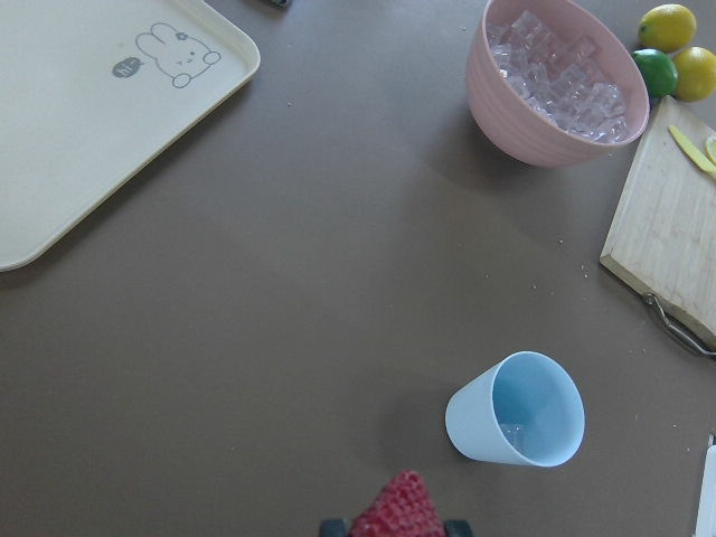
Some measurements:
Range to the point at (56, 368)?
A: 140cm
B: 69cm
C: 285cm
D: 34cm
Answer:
D
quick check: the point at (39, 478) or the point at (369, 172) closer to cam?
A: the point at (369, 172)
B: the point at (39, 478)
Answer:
B
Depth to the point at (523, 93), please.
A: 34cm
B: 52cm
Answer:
B
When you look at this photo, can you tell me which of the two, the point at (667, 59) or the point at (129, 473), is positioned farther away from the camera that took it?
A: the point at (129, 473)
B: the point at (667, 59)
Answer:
B
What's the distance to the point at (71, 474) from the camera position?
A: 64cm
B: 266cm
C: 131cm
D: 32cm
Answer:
D
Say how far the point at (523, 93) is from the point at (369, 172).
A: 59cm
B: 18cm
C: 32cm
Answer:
B
